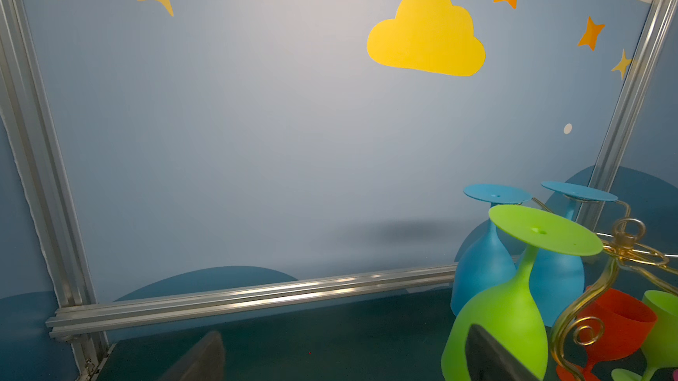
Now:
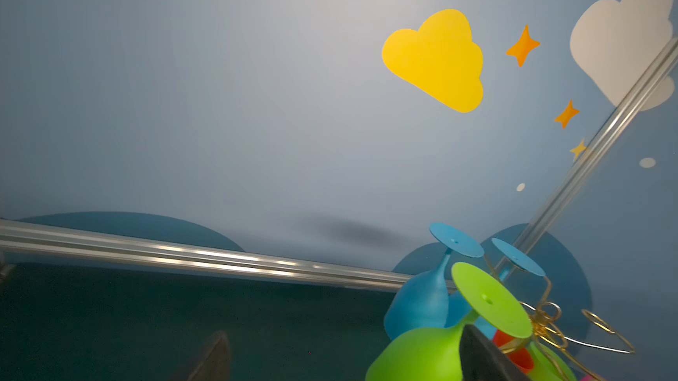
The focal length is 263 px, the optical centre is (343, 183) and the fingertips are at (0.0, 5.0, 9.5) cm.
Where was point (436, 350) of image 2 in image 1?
[504, 306]
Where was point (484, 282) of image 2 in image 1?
[530, 215]
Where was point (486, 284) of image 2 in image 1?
[534, 217]
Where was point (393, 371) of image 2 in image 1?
[464, 343]
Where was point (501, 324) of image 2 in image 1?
[561, 248]
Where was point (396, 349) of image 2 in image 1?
[462, 321]
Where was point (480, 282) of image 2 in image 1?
[526, 216]
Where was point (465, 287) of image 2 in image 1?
[509, 226]
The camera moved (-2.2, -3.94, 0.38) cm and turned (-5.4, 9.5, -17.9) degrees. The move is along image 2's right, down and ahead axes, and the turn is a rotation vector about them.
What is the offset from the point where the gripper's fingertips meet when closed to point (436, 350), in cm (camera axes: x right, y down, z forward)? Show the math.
Same point in image 1: (504, 306)
Lens distortion: small, but non-square pixels can throw off triangulation
Estimated depth ≈ 24.6 cm
Right of the camera ≈ 8.7 cm
Down from the camera ≈ 14.5 cm
Offset = (right, down, depth) - fingertips = (8.7, 14.5, 24.6) - (0.0, 5.0, 9.5) = (8.7, 9.5, 15.1) cm
Between the fingers? no
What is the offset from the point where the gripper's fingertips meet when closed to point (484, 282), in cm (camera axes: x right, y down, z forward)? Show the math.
Same point in image 1: (530, 215)
Lens distortion: small, but non-square pixels can throw off triangulation
Estimated depth ≈ 24.0 cm
Right of the camera ≈ 12.8 cm
Down from the camera ≈ 8.3 cm
Offset = (right, down, depth) - fingertips = (12.8, 8.3, 24.0) - (0.0, 5.0, 9.5) = (12.8, 3.3, 14.5) cm
Between the fingers? no
